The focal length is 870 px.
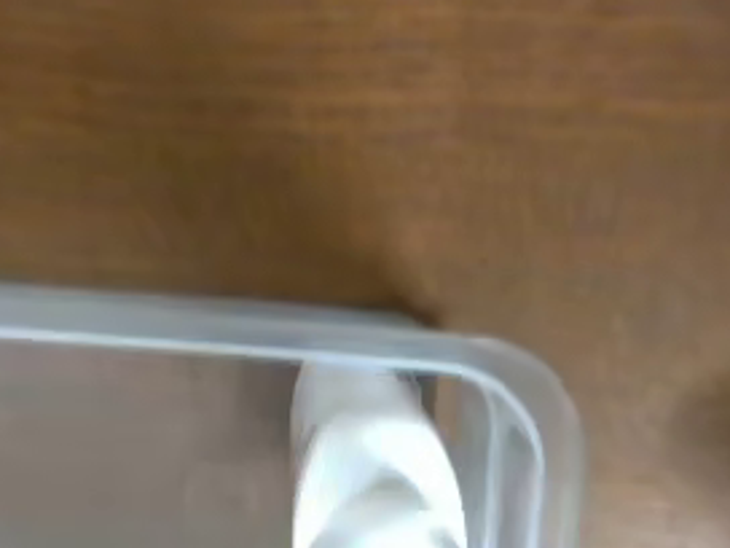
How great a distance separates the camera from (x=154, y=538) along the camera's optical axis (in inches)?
10.30

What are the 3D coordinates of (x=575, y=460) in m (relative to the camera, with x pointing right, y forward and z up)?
(0.060, 0.257, -0.054)

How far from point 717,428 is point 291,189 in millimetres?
142

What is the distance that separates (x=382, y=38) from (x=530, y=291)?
83mm

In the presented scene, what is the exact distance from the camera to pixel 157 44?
9.72 inches

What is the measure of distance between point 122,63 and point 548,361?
15.1 centimetres

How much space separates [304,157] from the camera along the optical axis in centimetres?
25.1

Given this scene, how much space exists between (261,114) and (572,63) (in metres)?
0.088

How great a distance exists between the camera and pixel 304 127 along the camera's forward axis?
250mm

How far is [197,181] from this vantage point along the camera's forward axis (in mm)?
251

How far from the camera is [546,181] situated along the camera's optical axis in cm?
25.4

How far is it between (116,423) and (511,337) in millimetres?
120

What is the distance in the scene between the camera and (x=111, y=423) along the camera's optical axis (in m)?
0.258

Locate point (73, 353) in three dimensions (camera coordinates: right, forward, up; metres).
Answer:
(-0.088, 0.255, -0.024)

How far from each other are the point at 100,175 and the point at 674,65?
165 millimetres

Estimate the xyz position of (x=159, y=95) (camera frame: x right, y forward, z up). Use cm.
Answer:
(-5.9, 24.8, 5.1)

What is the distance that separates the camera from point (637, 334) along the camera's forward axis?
0.850 ft

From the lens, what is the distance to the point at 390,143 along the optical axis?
0.825 feet
